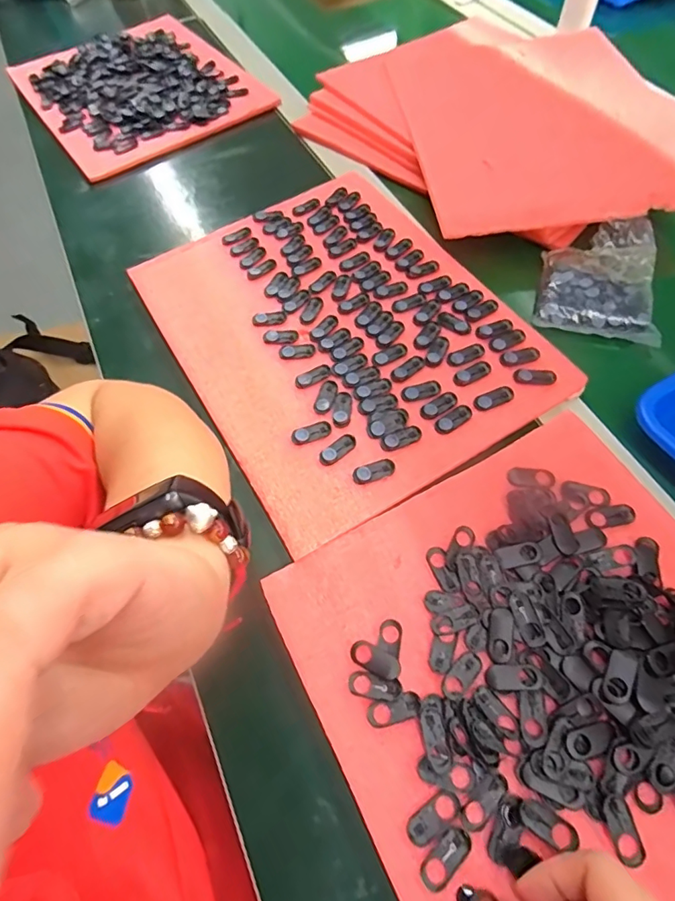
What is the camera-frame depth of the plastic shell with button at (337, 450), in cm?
37.5
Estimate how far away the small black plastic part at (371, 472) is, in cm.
36.5
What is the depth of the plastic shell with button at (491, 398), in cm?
38.5
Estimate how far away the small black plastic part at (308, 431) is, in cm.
38.4
